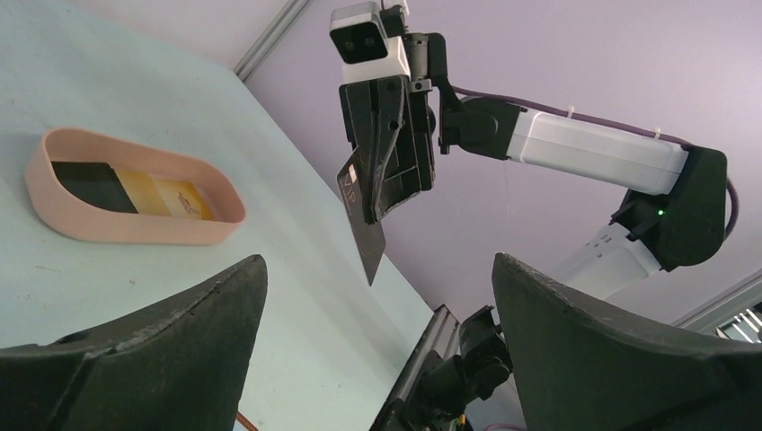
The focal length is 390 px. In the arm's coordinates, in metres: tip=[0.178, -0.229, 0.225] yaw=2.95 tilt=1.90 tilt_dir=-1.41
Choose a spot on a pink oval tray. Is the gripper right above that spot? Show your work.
Pink oval tray: at (88, 224)
Where the gripper would land: below the image
Error right in the image ≈ -0.128 m
Error up in the image ≈ 0.143 m
Image right, in the arm's axes = (cos(yaw), sin(yaw)) = (cos(2.95), sin(2.95)) = (-0.982, 0.190)
Image up, in the arm's axes = (-sin(yaw), cos(yaw)) = (-0.190, -0.982)
Move = error right * image right + error up * image up = -0.128 * (-0.982, 0.190) + 0.143 * (-0.190, -0.982) = (0.099, -0.165) m
Goal = tip + move = (0.178, -0.229) + (0.099, -0.165) = (0.277, -0.394) m
Distance to move = sqrt(0.099^2 + (-0.165)^2) = 0.192 m
Lined up (within 0.02 m)? 0.192 >= 0.02, so no
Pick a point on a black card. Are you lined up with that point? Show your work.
Black card: at (368, 233)
Where the gripper would land: below the image
Error right in the image ≈ 0.026 m
Error up in the image ≈ 0.121 m
Image right, in the arm's axes = (cos(yaw), sin(yaw)) = (cos(2.95), sin(2.95)) = (-0.982, 0.190)
Image up, in the arm's axes = (-sin(yaw), cos(yaw)) = (-0.190, -0.982)
Move = error right * image right + error up * image up = 0.026 * (-0.982, 0.190) + 0.121 * (-0.190, -0.982) = (-0.049, -0.114) m
Goal = tip + move = (0.178, -0.229) + (-0.049, -0.114) = (0.129, -0.343) m
Distance to move = sqrt((-0.049)^2 + (-0.114)^2) = 0.124 m
Lined up (within 0.02 m)? 0.124 >= 0.02, so no
